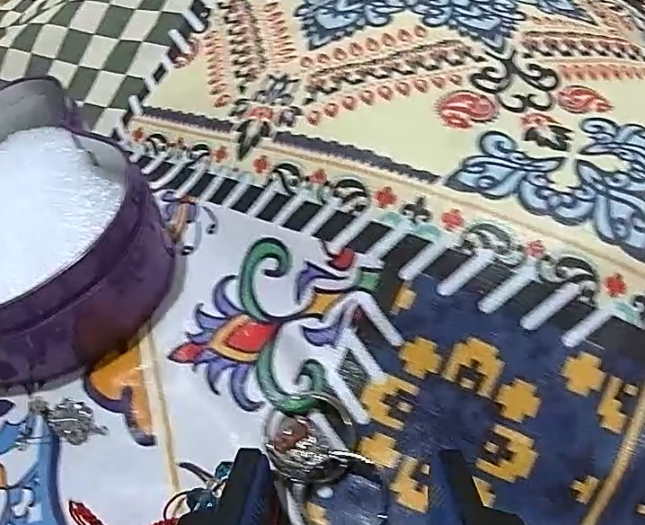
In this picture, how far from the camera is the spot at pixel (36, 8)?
29.5 centimetres
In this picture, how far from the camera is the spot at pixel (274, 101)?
15.7 centimetres
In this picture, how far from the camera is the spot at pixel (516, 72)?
14.8 centimetres
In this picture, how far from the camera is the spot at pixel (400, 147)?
13.6 centimetres
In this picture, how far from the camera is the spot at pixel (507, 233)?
11.8 centimetres
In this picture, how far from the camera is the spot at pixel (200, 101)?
17.1 centimetres
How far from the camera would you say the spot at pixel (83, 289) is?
12.5 centimetres
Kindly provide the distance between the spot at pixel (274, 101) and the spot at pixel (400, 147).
4.4 centimetres
